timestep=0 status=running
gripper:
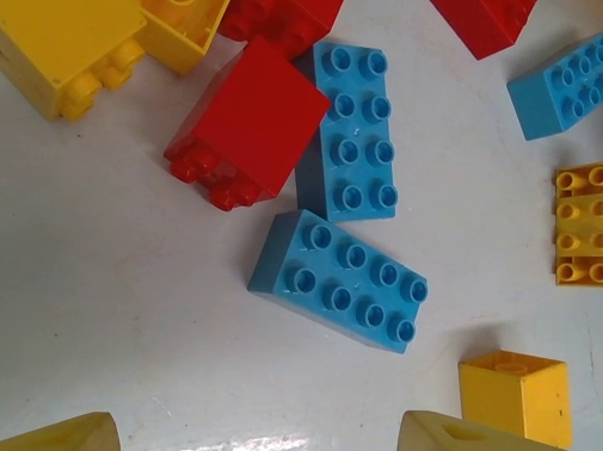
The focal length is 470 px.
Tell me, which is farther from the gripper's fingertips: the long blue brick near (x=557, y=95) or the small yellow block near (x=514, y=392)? The long blue brick.
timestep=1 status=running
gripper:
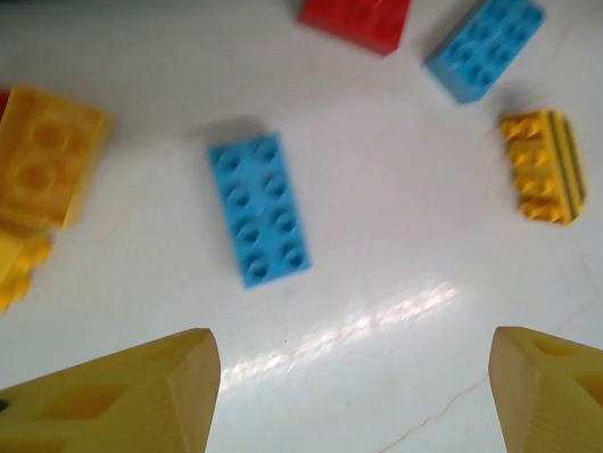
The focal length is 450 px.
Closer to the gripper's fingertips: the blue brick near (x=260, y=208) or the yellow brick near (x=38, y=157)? The blue brick.
